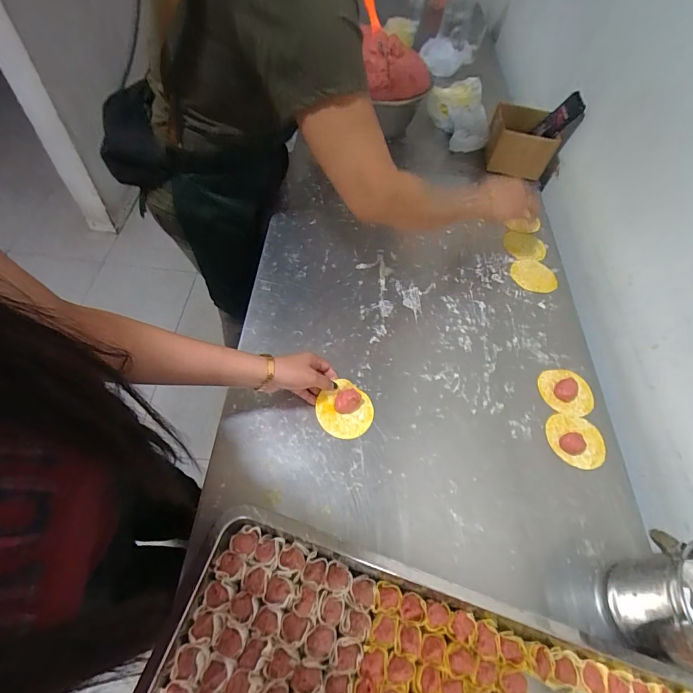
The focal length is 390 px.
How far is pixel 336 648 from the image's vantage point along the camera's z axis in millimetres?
413

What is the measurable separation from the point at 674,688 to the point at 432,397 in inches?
16.01

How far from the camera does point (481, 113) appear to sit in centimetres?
95.1

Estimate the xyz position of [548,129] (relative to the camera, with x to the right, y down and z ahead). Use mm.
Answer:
(421, -453, 819)

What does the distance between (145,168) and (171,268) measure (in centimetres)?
121.3

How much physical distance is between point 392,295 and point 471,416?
25.2 centimetres

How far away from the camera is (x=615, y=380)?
636 mm

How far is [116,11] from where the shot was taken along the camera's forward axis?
82.0 cm

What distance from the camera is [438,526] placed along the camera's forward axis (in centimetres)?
50.8

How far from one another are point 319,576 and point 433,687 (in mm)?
156

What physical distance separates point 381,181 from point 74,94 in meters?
1.422

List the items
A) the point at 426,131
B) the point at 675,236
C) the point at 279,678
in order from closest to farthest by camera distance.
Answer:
1. the point at 279,678
2. the point at 675,236
3. the point at 426,131

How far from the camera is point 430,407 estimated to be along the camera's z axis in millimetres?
596

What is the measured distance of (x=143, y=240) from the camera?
1.821 meters

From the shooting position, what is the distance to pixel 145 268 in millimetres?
1878

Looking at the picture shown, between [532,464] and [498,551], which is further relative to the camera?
[532,464]

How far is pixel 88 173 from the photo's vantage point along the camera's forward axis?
5.318ft

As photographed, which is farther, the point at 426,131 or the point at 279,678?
the point at 426,131

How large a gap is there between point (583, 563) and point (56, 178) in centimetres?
211.5

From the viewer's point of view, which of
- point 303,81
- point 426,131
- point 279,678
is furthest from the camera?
point 426,131

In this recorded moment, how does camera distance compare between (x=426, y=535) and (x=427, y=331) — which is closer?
(x=426, y=535)

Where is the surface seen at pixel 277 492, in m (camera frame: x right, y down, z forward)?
(-0.091, 0.193, 0.519)

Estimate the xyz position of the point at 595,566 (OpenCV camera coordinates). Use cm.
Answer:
(32.1, 28.4, 50.7)
